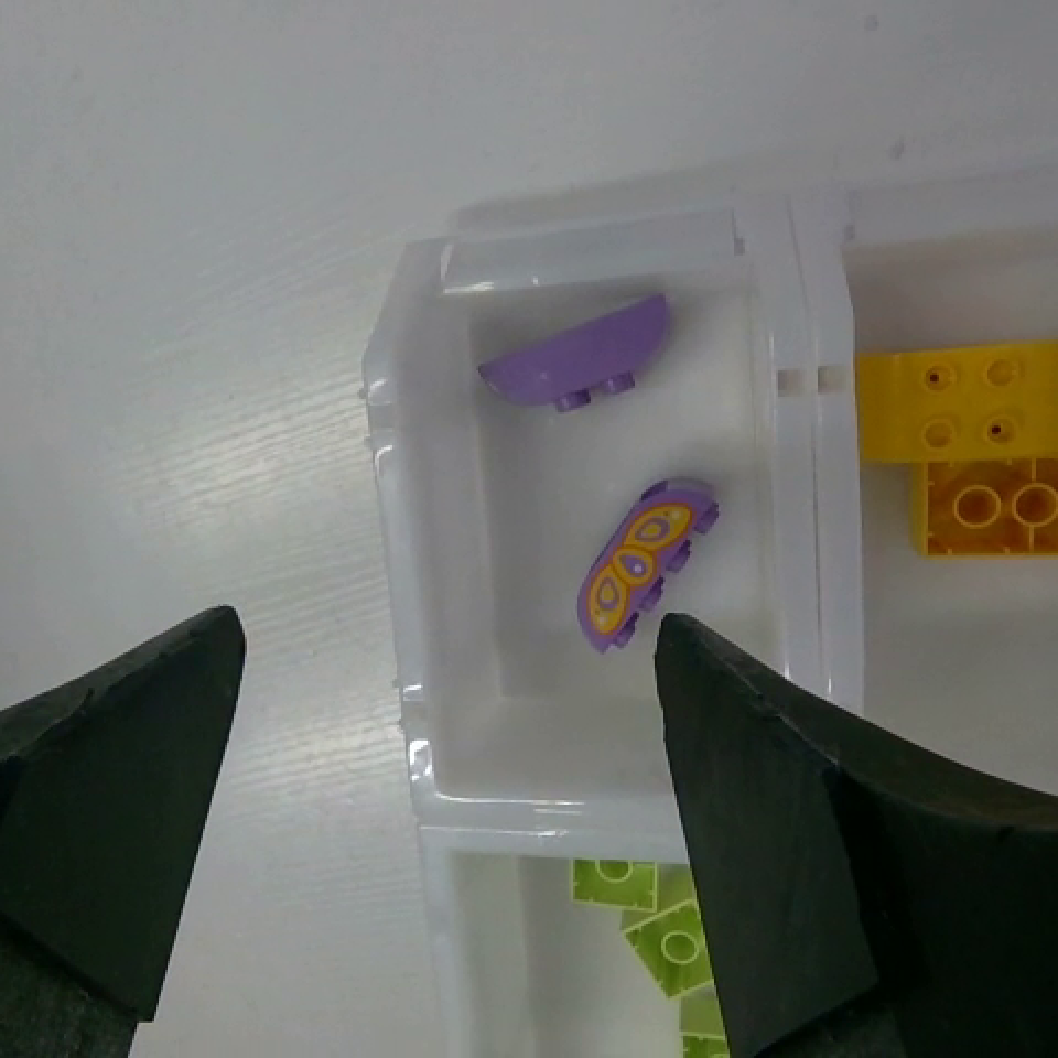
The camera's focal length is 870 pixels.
Q1. Is the purple lego at pixel (598, 353) too wide to fit between gripper fingers that open to 3cm? (yes/no)
A1. No

Q2. For the purple lego at pixel (598, 353) to reach the location of the lime green brick at pixel (613, 882), what distances along the camera's left/right, up/down and forward/back are needed? Use centimeters.
A2. Right by 1.1cm / down by 18.1cm / forward by 3.6cm

